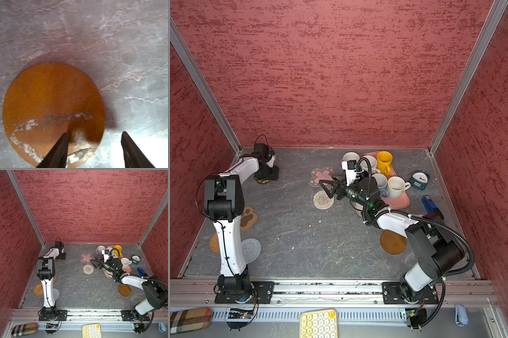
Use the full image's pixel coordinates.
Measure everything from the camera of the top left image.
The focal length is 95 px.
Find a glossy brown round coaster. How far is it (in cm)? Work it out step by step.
Position in the image: (52, 101)
Edge pixels: (2, 114), (104, 114)
Span in pixels = 104 − 2 = 102 px
Actual span ≈ 11.4 cm
Depth = focal length × actual span ÷ span in pixels = 95 × 11.4 ÷ 102 = 10.6 cm
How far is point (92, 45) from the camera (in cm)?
10.2
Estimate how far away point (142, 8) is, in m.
0.097
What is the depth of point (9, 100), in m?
0.102
